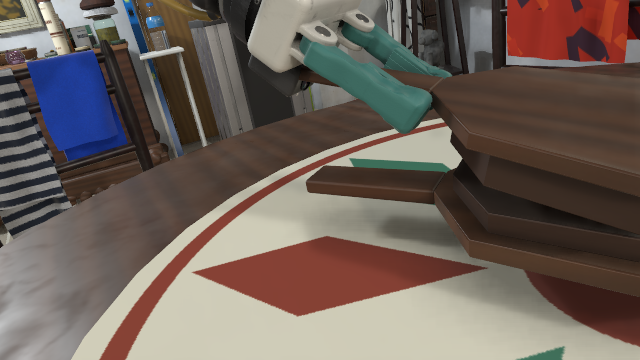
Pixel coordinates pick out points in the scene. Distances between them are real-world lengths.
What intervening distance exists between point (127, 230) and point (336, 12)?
0.800 feet

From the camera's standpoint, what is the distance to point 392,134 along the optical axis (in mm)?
467

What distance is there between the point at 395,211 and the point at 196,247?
14.5 centimetres

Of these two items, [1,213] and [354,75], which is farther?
[1,213]

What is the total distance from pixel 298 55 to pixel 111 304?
0.610 ft

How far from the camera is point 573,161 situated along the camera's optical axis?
15.9 cm

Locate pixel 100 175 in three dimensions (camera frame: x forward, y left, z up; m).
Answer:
(2.535, 1.276, 0.026)

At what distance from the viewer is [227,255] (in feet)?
0.967

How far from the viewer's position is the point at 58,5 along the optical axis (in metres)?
2.889

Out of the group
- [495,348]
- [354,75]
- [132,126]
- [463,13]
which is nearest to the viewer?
[495,348]

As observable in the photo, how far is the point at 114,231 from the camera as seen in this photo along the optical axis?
36.3cm

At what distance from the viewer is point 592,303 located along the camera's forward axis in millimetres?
199

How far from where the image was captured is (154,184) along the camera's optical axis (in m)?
0.454

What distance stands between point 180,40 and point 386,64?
3.327m

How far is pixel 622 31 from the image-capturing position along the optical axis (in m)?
0.966

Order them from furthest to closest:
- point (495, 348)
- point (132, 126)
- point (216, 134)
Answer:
point (216, 134) → point (132, 126) → point (495, 348)

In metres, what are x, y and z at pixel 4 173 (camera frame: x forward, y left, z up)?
(1.030, 0.745, 0.015)

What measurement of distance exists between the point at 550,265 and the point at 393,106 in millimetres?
102

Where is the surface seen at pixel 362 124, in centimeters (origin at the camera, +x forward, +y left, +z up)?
(52.2, -5.1, 6.6)

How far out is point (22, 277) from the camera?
317 millimetres

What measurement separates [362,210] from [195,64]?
10.879 feet

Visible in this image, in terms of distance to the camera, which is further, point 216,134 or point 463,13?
point 216,134
